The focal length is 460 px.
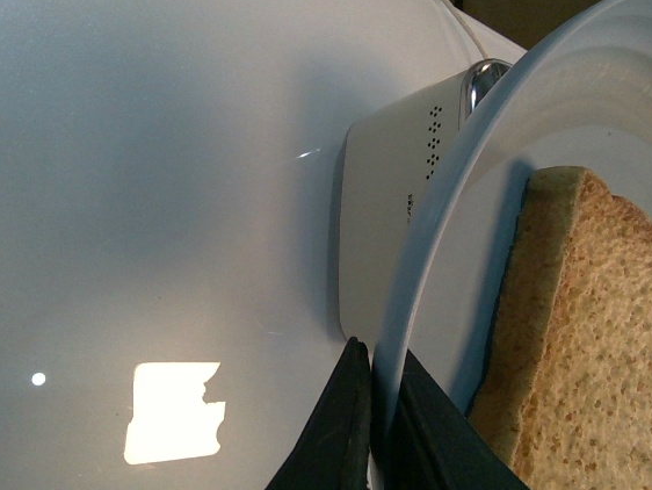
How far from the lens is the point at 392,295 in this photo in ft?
0.286

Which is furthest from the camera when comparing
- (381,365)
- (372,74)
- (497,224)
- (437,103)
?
(372,74)

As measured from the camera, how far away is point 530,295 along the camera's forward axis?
0.398ft

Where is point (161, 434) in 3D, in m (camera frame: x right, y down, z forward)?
(-0.131, 0.151, 0.365)

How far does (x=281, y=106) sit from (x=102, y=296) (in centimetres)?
24.2

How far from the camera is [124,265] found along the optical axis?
36.8 cm

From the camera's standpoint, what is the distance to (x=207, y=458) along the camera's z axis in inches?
14.99

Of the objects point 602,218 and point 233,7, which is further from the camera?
point 233,7

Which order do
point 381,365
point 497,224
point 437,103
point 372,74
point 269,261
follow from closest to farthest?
point 381,365, point 497,224, point 437,103, point 269,261, point 372,74

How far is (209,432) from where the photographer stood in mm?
385

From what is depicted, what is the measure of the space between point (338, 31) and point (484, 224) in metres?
0.452

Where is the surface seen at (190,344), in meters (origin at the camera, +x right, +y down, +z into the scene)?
(-0.113, 0.083, 0.387)

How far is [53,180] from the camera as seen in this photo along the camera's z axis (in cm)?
34.8

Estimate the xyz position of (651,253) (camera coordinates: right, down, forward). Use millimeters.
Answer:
(106, 3, 148)

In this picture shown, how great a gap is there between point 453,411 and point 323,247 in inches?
15.44

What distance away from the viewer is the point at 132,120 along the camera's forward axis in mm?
385

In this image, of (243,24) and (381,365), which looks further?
(243,24)

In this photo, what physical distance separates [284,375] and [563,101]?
354 millimetres

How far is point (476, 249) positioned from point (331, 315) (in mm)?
351

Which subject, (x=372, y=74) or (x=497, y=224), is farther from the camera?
(x=372, y=74)

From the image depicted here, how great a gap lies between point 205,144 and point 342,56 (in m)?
0.194

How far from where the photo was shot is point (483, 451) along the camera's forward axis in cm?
6.8

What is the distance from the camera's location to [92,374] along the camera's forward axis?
1.131 ft
